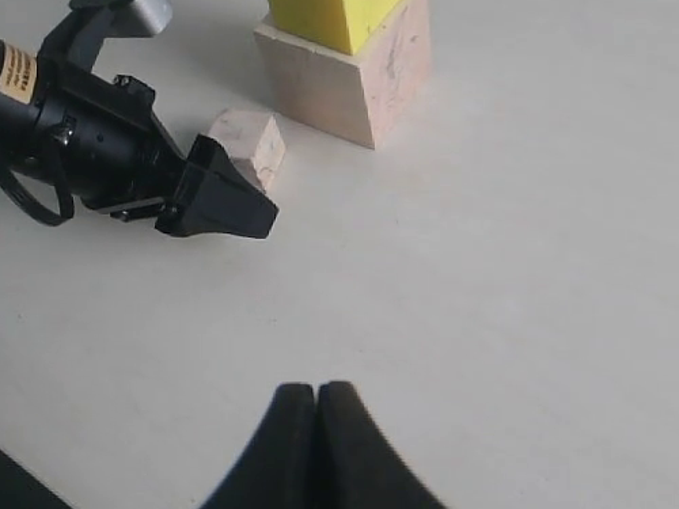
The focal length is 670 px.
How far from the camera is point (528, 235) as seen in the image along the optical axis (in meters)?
0.40

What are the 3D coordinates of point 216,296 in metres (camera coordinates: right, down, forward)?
(-0.078, 0.027, 0.420)

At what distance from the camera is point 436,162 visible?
0.44 metres

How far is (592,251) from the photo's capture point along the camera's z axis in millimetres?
393

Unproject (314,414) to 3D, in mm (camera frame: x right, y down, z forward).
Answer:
(-4, 25, 103)

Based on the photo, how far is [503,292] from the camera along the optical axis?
0.39 meters

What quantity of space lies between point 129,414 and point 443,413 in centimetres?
18.1

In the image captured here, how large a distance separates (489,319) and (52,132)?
25.1 centimetres

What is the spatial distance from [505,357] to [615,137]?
0.16 meters

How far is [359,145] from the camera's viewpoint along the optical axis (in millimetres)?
460

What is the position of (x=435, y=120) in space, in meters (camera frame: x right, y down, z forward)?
(0.065, -0.092, 0.460)

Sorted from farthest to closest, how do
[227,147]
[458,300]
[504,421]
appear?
[227,147] → [458,300] → [504,421]

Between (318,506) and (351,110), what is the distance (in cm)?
35.2

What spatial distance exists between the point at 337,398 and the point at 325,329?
289 mm

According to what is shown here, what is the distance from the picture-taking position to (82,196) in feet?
1.17

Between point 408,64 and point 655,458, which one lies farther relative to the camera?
point 408,64

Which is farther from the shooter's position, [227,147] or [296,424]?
[227,147]

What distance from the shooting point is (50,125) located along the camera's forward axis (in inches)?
12.50

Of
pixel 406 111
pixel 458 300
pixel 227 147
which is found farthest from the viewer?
pixel 406 111

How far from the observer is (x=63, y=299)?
0.44m

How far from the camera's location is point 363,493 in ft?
0.27

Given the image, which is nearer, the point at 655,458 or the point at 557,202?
the point at 655,458

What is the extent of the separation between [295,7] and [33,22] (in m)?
0.33
